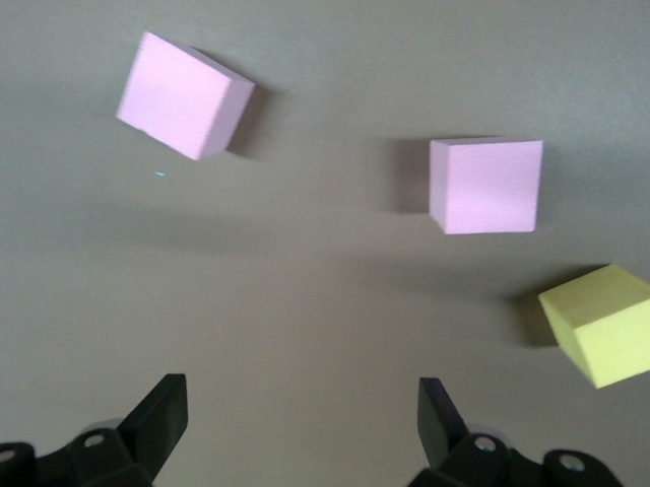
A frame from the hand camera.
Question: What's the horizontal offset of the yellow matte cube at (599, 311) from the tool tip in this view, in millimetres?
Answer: Right 214 millimetres

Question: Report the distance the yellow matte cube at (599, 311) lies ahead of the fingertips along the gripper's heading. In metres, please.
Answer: 0.130 metres

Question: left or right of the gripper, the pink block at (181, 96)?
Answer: Left

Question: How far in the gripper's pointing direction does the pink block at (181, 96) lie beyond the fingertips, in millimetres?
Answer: 102 millimetres

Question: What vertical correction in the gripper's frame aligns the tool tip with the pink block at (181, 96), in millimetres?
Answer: Up 151 millimetres

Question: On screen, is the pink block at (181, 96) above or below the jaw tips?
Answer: Above

